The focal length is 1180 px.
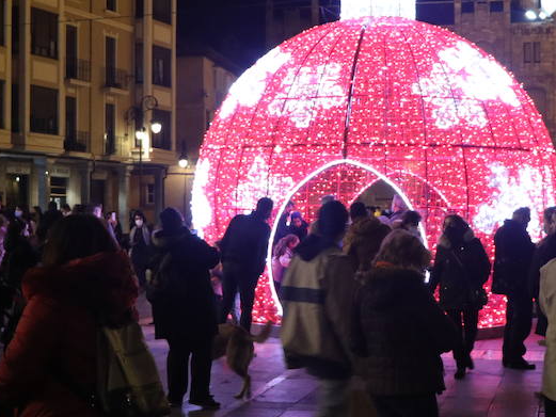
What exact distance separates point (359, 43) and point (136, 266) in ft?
14.0

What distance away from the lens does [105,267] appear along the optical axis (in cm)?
392

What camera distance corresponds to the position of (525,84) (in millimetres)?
75243

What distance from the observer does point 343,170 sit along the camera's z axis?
18.3m

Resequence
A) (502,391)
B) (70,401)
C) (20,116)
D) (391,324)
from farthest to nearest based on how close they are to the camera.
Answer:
1. (20,116)
2. (502,391)
3. (391,324)
4. (70,401)

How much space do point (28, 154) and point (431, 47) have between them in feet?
84.1

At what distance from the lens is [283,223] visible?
674 inches

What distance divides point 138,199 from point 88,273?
42.0 meters

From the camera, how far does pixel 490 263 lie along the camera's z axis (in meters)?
13.0

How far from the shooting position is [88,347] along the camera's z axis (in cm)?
389

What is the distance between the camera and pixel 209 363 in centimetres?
961

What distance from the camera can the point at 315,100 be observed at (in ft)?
48.1

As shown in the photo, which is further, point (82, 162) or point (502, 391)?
point (82, 162)

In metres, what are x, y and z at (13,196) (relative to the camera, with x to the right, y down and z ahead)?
(-8.61, -0.38, 38.24)

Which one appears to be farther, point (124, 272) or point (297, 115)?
point (297, 115)

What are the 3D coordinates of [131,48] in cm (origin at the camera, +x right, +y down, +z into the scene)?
(-554, -607, 4452)

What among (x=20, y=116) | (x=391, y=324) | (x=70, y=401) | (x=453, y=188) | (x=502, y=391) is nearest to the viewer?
(x=70, y=401)

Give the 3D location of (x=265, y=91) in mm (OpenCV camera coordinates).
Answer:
(-164, -1503, 15033)

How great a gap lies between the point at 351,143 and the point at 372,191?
46675mm

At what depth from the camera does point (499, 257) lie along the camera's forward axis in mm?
12343

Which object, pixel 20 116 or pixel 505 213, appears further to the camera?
pixel 20 116

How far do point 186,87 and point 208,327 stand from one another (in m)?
46.9

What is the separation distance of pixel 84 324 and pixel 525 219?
9330 millimetres
